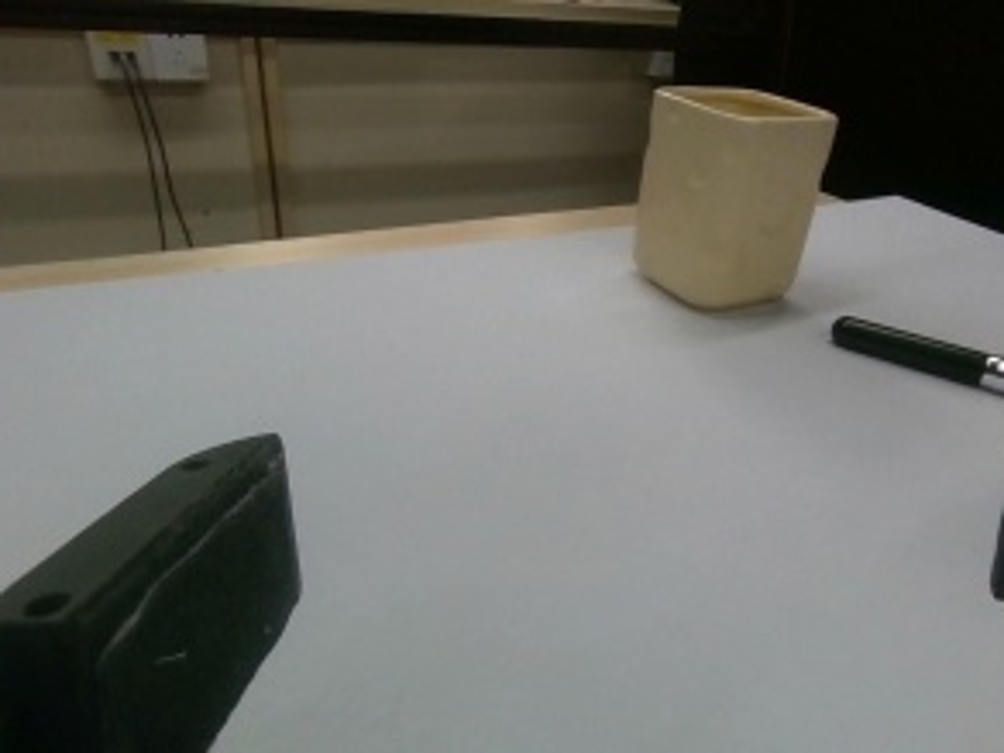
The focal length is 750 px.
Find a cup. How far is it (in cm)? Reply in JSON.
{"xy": [740, 146], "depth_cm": 37.6}
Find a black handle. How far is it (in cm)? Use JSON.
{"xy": [902, 348], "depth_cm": 39.2}
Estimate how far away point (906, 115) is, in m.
1.114
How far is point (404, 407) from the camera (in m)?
0.318
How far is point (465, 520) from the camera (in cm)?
26.0
